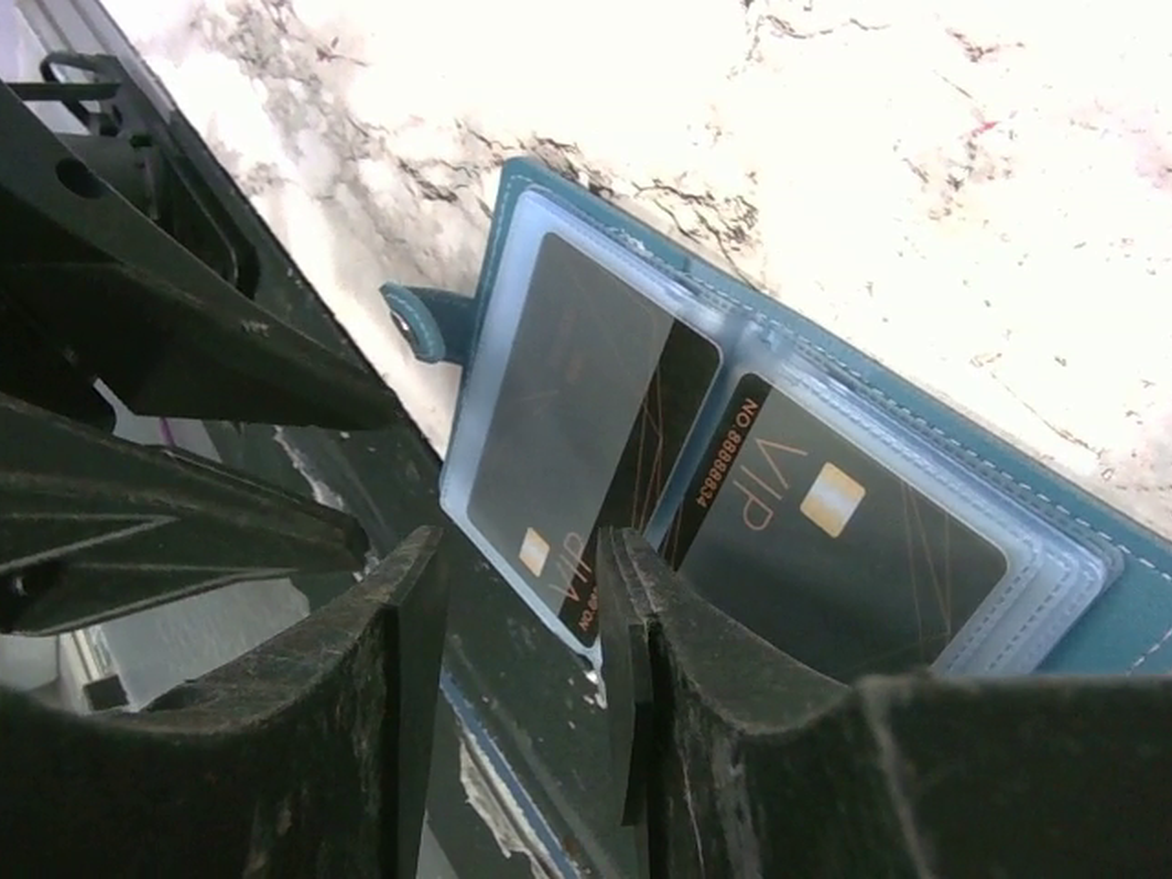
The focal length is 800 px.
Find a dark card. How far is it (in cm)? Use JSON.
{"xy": [610, 367], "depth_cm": 17.0}
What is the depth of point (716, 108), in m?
0.15
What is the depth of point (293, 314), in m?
0.30
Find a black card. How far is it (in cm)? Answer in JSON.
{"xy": [810, 541], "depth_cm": 14.0}
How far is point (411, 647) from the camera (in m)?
0.10
